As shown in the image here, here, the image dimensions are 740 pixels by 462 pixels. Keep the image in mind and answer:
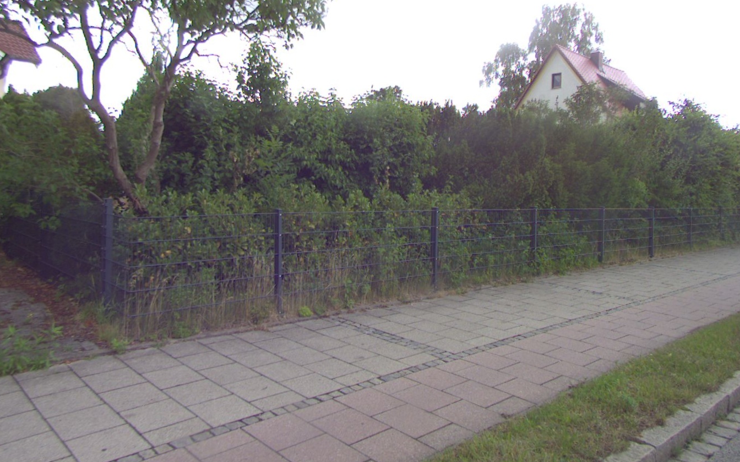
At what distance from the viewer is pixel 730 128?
1666 cm

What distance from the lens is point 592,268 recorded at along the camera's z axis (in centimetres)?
1017

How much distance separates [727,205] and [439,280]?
1286 centimetres

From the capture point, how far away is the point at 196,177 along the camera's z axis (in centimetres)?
633

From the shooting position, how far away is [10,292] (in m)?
5.93

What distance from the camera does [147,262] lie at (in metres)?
5.15

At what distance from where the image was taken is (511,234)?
28.4ft

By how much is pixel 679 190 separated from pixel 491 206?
7.42 metres

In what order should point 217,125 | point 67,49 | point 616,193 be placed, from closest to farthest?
point 67,49 < point 217,125 < point 616,193

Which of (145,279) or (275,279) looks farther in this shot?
(275,279)

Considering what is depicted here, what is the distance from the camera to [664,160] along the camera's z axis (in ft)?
51.0

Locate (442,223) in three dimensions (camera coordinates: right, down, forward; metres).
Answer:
(1.09, -0.12, 8.47)

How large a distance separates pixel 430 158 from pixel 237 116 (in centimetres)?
352

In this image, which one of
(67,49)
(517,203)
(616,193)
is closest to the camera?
(67,49)

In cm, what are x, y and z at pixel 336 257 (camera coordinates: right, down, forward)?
(-42, 32, 676)

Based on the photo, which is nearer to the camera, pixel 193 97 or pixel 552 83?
pixel 193 97

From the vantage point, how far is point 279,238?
20.9 ft

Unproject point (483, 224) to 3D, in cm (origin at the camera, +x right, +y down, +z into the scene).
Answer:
(180, -11, 893)

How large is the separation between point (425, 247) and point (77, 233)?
415cm

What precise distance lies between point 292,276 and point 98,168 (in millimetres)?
2592

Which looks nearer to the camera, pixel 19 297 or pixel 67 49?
pixel 67 49

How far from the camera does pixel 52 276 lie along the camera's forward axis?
249 inches

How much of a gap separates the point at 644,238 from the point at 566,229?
14.7 ft
